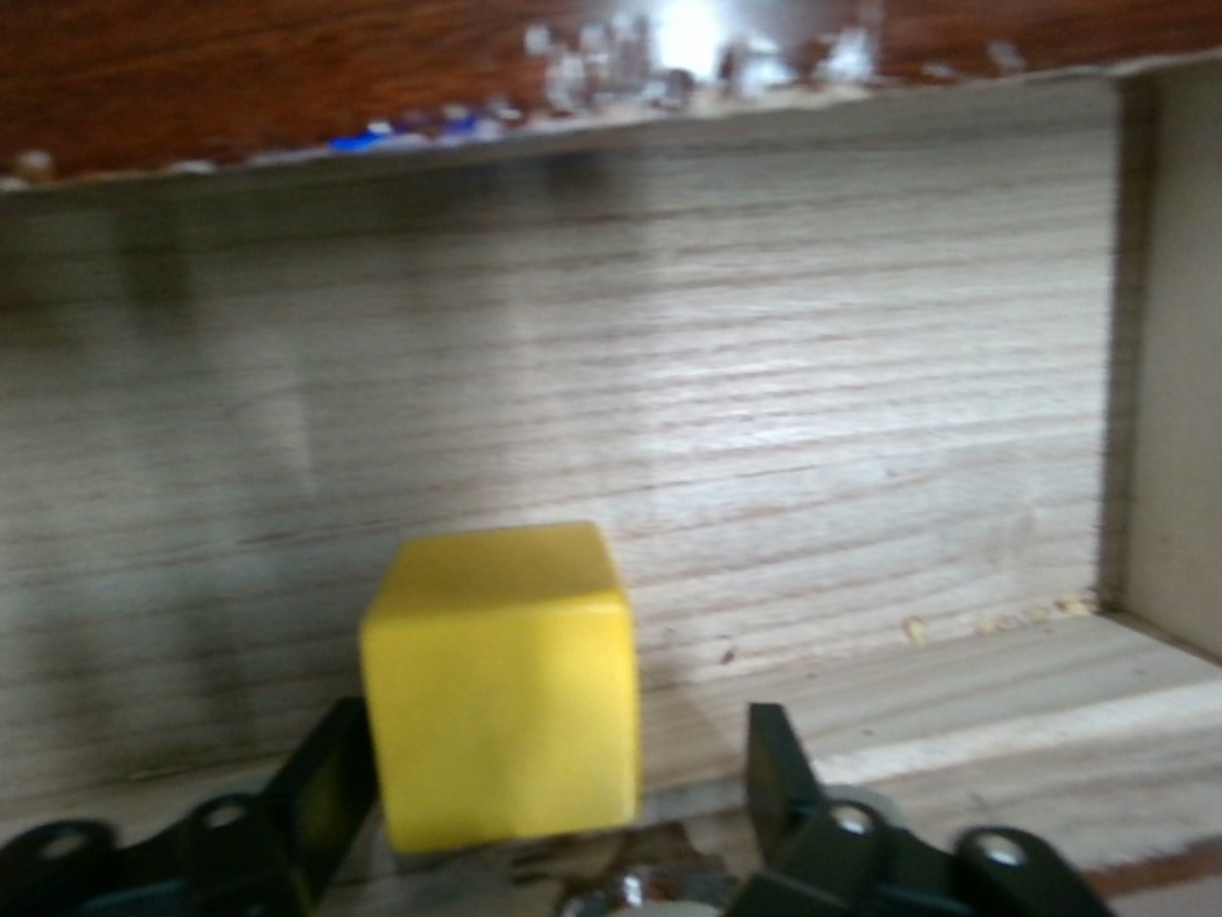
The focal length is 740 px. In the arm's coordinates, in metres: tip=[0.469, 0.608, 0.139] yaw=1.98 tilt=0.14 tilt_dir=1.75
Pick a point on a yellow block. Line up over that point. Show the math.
Yellow block: at (503, 682)
Where the gripper would land: (567, 730)
Offset right in the picture ≈ -0.013 m
Offset up in the picture ≈ 0.024 m
Picture right, in the arm's axes = (cos(yaw), sin(yaw)) = (cos(1.98), sin(1.98)) = (-0.398, 0.917)
Picture up, in the arm's axes = (-sin(yaw), cos(yaw)) = (-0.917, -0.398)
Move = offset right * picture right + offset up * picture up = -0.013 * (-0.398, 0.917) + 0.024 * (-0.917, -0.398) = (-0.017, -0.021) m
Target = tip + move = (0.469, 0.608) + (-0.017, -0.021) = (0.452, 0.587) m
Length of the move = sqrt((-0.017)^2 + (-0.021)^2) = 0.027 m
Lined up before the move (within 0.02 m)? 0.027 >= 0.02, so no
